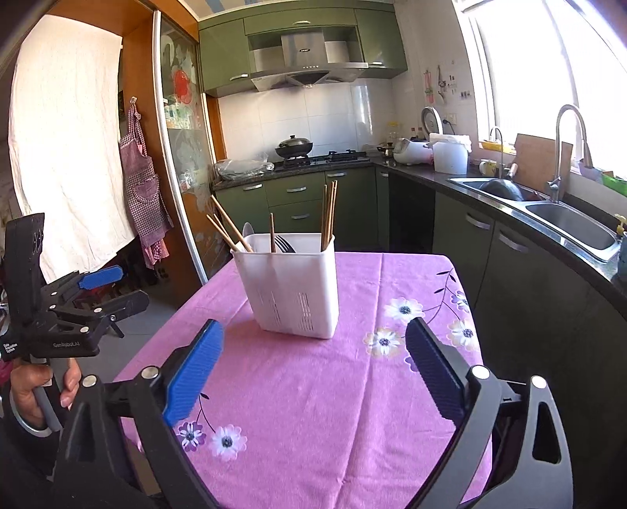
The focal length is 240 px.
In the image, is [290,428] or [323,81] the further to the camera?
[323,81]

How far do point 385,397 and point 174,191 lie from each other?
1.378 meters

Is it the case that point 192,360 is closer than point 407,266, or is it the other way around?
point 192,360

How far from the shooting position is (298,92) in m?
1.899

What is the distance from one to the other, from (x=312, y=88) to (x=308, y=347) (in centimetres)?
232.9

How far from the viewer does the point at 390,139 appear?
2023 millimetres

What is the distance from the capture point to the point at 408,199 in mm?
1273

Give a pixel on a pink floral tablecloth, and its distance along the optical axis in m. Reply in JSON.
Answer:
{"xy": [314, 392], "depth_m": 0.287}

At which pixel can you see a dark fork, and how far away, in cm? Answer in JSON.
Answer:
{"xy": [283, 245], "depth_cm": 36.1}

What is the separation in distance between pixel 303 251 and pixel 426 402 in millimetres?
274

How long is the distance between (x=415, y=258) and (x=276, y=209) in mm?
1474

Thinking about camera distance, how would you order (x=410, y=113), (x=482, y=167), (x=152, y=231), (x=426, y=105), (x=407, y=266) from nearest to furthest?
(x=407, y=266), (x=482, y=167), (x=152, y=231), (x=426, y=105), (x=410, y=113)

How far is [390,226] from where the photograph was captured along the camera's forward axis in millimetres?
1686

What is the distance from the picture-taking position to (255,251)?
0.381 metres

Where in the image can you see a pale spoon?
[248,229]

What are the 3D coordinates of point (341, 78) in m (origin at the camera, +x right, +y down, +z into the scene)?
(0.280, -1.657, 1.765)

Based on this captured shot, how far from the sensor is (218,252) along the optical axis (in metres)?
1.804

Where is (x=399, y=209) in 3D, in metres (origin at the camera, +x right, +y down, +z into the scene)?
(0.559, -0.312, 1.437)

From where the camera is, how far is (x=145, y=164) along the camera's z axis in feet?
3.489

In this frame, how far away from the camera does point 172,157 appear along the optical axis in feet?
3.850
